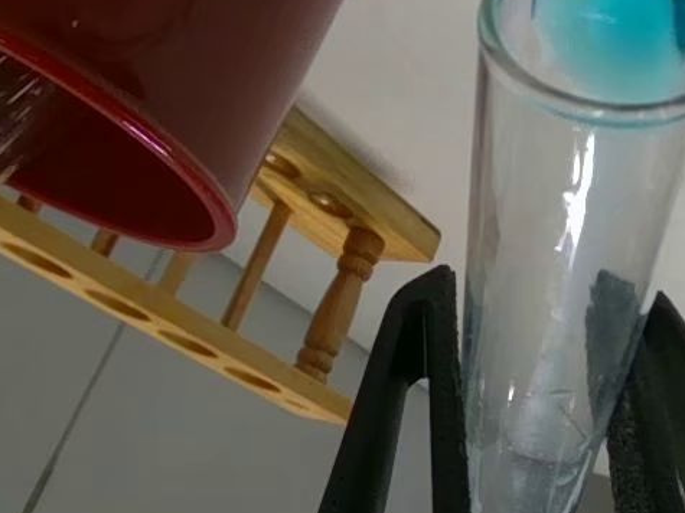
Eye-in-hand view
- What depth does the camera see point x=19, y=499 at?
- roughly 511 millimeters
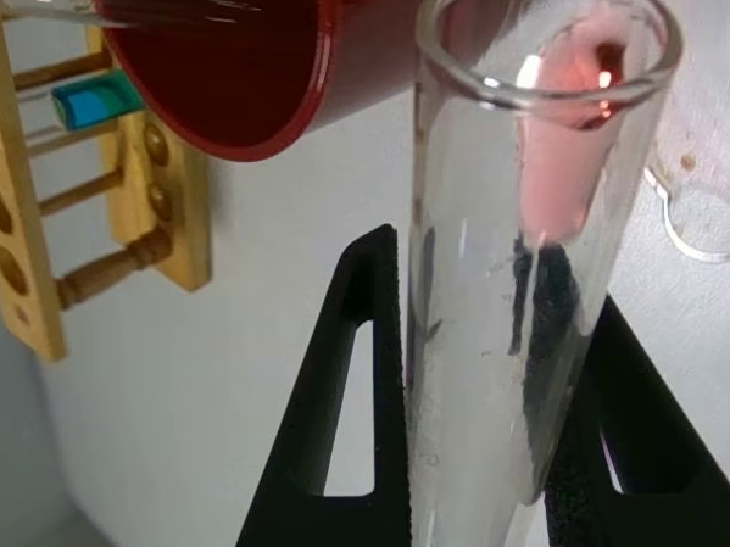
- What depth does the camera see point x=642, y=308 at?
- roughly 231 millimeters
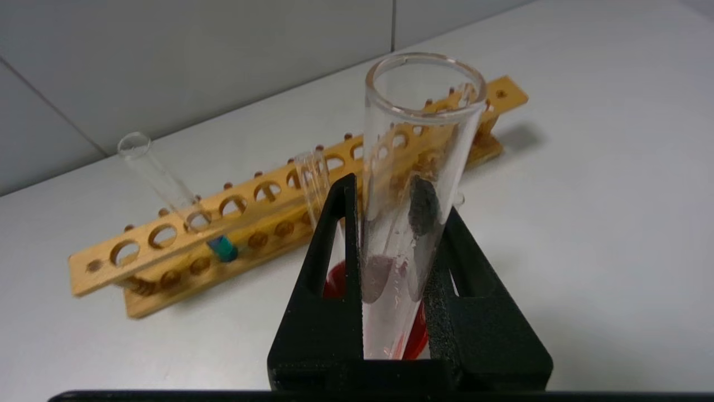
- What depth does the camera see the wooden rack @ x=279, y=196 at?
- roughly 300 millimeters
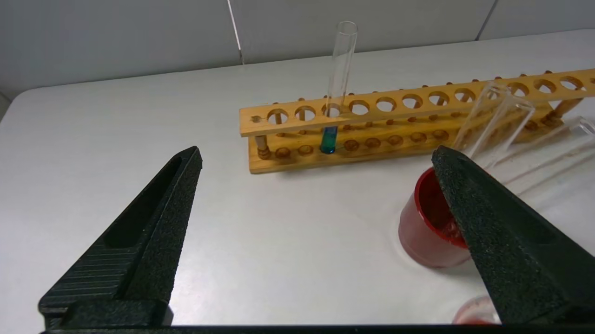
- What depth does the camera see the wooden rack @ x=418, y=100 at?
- roughly 335 millimeters
